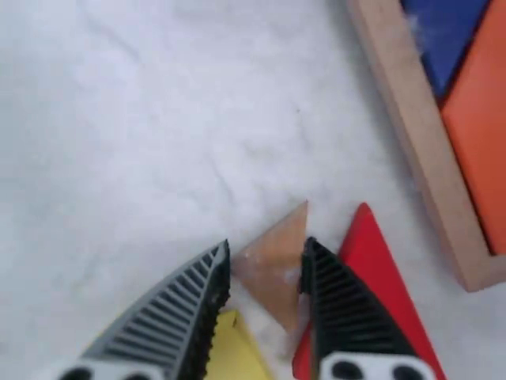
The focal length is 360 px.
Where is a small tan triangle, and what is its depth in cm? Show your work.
Position in the image: (276, 265)
Edge pixels: (232, 264), (300, 268)
Size in pixels = sqrt((300 - 232)^2 + (268 - 264)^2) = 68 px
True size: about 2.2 cm
Distance = focal length * true size / size in pixels = 360 * 2.2 / 68 = 11.6 cm
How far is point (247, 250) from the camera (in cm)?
11.8
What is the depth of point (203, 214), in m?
0.123
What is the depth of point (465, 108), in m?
0.097
